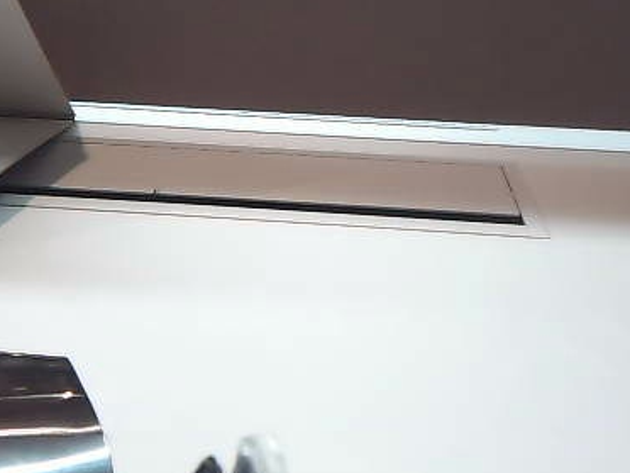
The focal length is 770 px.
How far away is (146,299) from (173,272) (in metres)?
0.030

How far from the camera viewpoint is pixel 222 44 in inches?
23.42

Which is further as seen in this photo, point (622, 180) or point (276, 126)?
point (276, 126)

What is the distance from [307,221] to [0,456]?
0.264 metres

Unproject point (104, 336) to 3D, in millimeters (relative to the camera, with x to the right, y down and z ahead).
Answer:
(-106, 50, 392)

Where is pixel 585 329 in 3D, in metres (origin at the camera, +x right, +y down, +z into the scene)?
(0.143, 0.049, 0.417)

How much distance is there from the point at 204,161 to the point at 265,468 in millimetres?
307

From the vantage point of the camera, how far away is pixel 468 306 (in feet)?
1.411

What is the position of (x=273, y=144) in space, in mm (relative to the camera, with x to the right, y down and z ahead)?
(-33, -73, 614)

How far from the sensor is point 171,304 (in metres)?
0.418

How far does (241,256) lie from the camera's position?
46.4 cm

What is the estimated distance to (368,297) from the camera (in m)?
0.434

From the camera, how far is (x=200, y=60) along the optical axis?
602mm

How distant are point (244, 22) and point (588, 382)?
362 mm

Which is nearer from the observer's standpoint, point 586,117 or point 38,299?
point 38,299

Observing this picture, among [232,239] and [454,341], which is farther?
[232,239]

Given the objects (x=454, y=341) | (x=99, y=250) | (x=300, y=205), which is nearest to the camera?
(x=454, y=341)

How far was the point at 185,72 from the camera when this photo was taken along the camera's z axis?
23.90 inches

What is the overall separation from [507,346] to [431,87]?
0.892ft

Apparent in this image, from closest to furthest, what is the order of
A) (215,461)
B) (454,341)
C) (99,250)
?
(215,461)
(454,341)
(99,250)

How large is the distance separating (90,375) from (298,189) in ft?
0.746

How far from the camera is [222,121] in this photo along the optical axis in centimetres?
63.2

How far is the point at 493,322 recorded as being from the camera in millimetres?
418
